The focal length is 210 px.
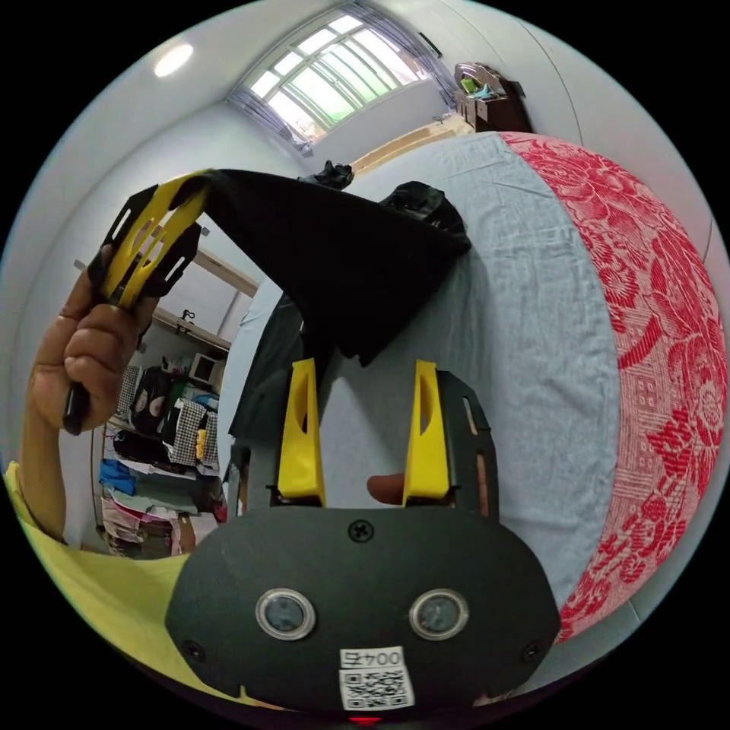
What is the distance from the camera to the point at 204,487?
2.423 meters

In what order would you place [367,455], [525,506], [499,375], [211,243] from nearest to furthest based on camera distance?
[525,506], [499,375], [367,455], [211,243]

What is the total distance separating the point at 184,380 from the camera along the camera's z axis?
263.7 cm

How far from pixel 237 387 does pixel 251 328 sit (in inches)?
15.46

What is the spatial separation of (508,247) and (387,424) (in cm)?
46.2

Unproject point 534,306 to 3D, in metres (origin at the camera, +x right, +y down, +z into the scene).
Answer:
(0.301, -0.112, 0.291)

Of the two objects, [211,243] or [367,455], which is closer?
[367,455]

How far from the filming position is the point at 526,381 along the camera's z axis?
27.1cm

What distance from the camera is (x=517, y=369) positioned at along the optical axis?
0.934 feet

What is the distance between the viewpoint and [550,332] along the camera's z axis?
0.861ft

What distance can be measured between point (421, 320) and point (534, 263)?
0.891ft

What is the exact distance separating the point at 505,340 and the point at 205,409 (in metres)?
3.010

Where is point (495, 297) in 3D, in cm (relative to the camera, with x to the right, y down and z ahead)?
(25.1, -13.8, 34.3)

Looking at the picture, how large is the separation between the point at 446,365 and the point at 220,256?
4.672 m

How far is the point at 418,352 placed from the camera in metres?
0.407

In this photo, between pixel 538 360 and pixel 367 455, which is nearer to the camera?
pixel 538 360

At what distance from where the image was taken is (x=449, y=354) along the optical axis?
0.366 meters

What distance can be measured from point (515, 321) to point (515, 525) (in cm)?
32.4

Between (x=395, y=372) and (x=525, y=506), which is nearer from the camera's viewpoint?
(x=525, y=506)

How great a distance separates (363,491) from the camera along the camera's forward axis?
372 millimetres

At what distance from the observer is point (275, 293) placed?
1077 mm

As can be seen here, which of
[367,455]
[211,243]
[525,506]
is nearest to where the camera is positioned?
[525,506]

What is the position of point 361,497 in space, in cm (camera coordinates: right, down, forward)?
(-0.1, 24.3, 36.7)
